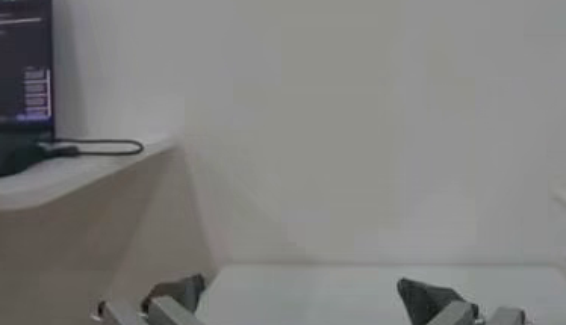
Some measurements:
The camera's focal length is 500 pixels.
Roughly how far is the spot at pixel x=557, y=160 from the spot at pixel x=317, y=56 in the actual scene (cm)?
About 36.3 cm
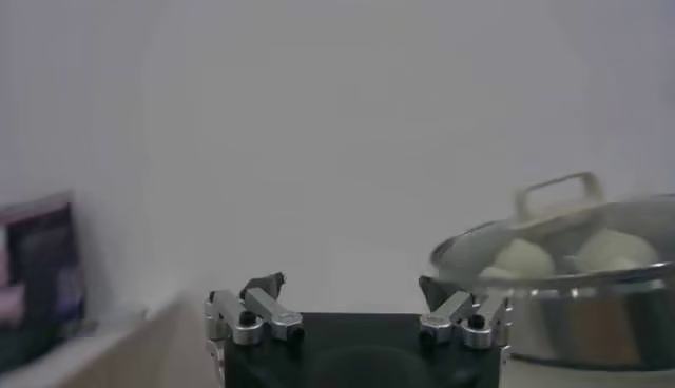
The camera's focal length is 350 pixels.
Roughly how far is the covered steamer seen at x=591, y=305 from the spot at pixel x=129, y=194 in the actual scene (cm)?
About 81.2 cm
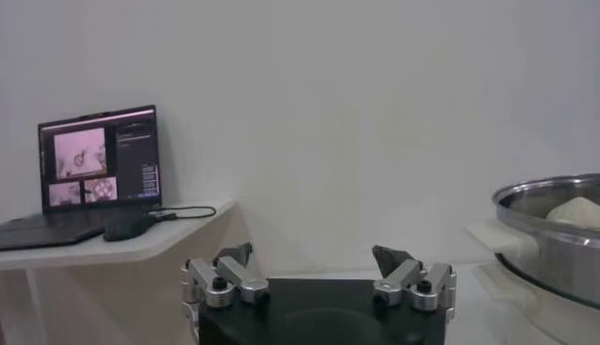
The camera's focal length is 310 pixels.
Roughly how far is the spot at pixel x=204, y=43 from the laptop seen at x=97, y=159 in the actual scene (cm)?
About 39.8 cm
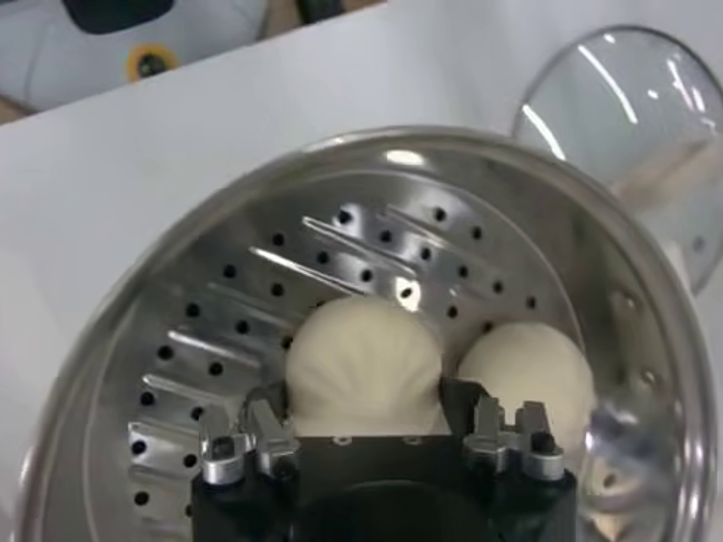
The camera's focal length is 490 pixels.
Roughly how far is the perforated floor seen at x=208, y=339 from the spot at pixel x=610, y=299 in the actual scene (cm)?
About 21.1 cm
